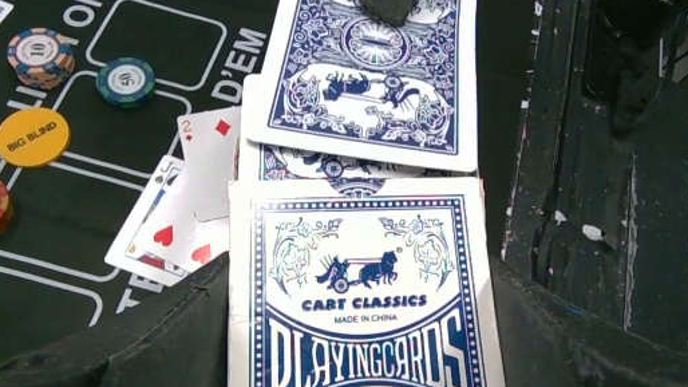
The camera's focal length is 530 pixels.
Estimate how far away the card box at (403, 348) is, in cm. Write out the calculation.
True span ≈ 6.2 cm
Endpoints: (228, 348), (499, 348)
Apparent span = 499 - 228 = 271 px
Distance from the camera = focal length × true span / apparent span = 530 × 6.2 / 271 = 12.1 cm
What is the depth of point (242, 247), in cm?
12.5
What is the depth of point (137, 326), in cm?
9.3
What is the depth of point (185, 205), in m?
0.371
